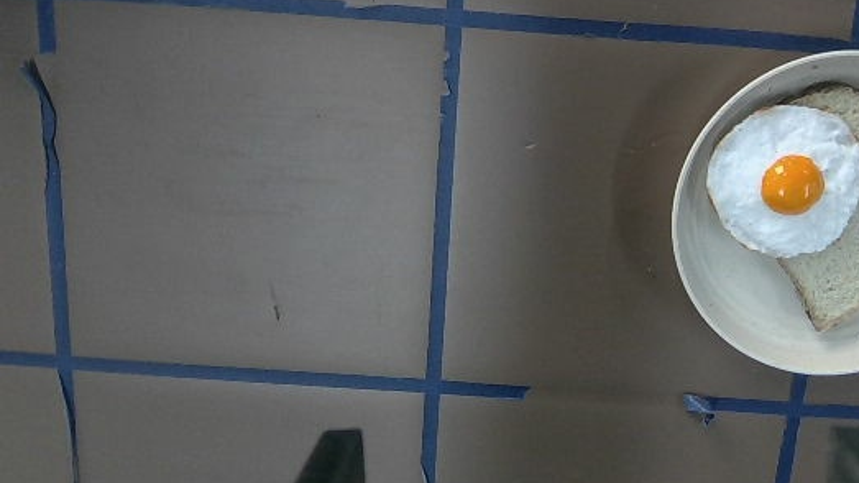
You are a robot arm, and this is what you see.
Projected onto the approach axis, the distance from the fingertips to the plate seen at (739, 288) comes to 32 centimeters.
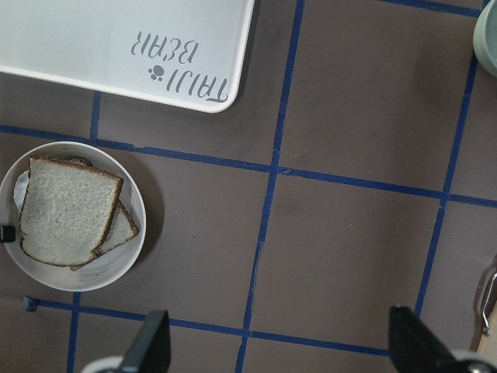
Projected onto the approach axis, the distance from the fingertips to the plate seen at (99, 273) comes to 33 centimeters.
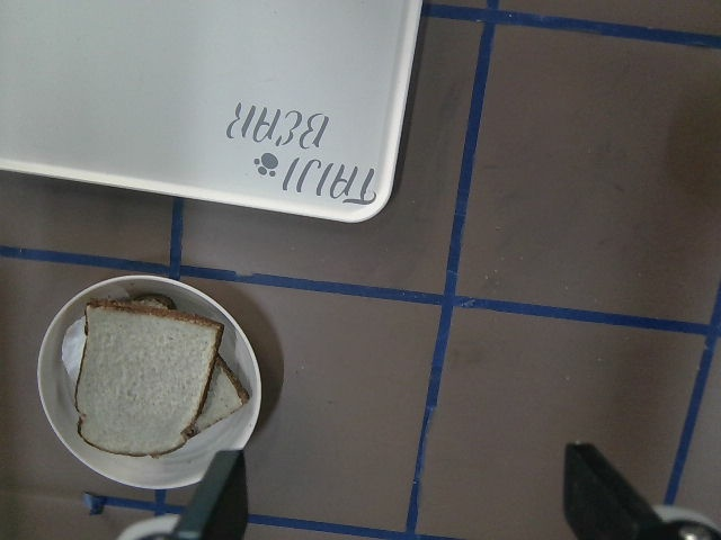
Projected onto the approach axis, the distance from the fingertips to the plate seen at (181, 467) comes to 32 centimeters.
